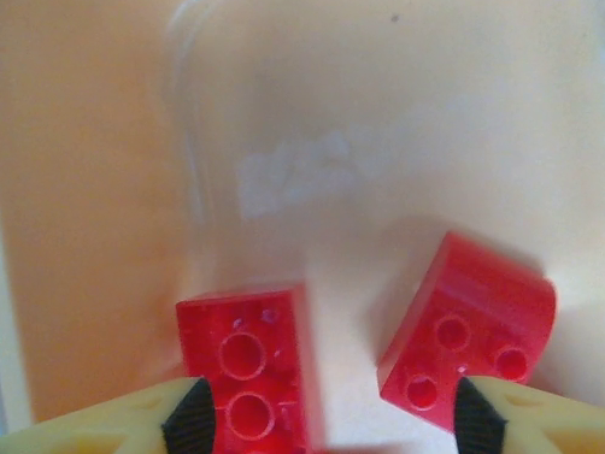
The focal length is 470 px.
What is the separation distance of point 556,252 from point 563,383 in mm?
37

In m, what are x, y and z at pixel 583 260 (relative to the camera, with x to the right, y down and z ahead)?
(0.079, 0.009, 0.127)

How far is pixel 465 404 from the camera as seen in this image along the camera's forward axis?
0.281 feet

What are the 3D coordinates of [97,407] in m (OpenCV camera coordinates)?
(-0.034, 0.030, 0.079)

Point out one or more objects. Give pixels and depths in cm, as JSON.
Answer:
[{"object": "dish floor", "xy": [417, 133], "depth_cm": 13.4}, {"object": "long red lego", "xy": [251, 401], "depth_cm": 12.0}]

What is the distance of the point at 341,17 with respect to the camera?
13.7 centimetres

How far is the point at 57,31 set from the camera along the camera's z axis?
0.100m

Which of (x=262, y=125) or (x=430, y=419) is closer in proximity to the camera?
(x=430, y=419)

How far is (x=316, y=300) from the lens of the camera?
0.139 m

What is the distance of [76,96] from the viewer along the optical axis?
10.5 centimetres

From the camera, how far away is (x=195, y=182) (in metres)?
0.140

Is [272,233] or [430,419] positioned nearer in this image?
[430,419]

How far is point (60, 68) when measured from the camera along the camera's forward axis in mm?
101

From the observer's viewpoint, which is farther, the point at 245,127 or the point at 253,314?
the point at 245,127

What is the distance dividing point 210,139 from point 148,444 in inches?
3.69

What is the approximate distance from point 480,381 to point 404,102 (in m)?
0.082

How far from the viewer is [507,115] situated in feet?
0.427
